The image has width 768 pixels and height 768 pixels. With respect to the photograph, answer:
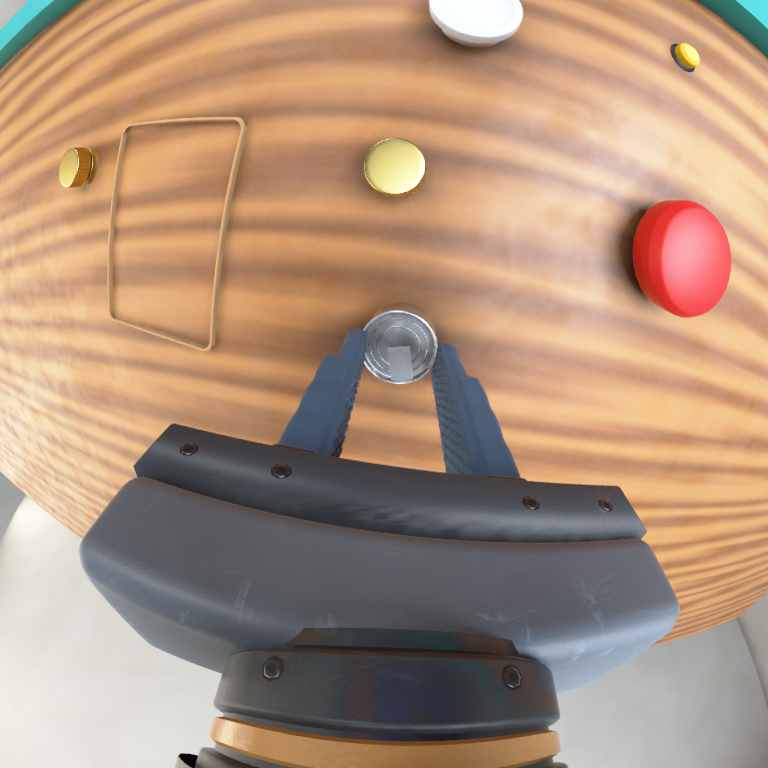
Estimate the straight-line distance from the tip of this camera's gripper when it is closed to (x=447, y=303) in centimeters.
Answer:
4.6

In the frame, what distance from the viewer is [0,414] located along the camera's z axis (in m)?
0.398

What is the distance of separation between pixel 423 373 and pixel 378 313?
0.152ft

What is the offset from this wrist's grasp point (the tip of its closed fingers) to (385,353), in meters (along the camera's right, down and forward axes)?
(-0.009, -0.001, 0.003)

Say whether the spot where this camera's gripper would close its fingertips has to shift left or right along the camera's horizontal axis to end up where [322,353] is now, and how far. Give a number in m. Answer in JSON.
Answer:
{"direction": "left", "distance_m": 0.054}

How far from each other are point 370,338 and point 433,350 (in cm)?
3.9

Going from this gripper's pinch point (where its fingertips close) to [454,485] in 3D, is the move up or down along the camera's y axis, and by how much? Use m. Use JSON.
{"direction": "down", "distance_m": 0.042}

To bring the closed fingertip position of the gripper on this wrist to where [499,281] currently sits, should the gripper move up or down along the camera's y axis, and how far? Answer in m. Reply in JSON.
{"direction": "up", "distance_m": 0.047}

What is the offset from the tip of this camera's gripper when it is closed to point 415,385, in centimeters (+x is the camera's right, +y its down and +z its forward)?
(1.2, 1.9, 3.3)

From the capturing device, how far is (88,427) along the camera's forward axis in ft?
1.078

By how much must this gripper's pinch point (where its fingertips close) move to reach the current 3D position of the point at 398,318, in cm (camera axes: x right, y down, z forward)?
(-0.1, -2.1, -0.9)

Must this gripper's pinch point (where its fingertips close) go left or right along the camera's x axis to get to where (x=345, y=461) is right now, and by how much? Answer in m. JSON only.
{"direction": "left", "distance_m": 0.019}

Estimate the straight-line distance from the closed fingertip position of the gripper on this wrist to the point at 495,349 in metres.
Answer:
0.067

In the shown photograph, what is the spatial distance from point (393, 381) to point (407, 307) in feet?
0.154

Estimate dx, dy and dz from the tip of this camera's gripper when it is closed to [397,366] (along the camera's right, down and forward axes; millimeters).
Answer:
(-2, 7, 4)

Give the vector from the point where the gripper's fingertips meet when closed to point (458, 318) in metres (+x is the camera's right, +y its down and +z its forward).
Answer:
(0.038, -0.025, 0.008)

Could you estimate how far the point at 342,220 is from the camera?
0.196 metres

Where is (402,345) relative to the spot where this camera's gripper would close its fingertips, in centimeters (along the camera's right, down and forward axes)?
(0.1, -0.6, -0.1)

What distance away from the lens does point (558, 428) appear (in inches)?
9.49

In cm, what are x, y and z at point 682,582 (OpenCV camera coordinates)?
(48.7, 32.4, 33.5)
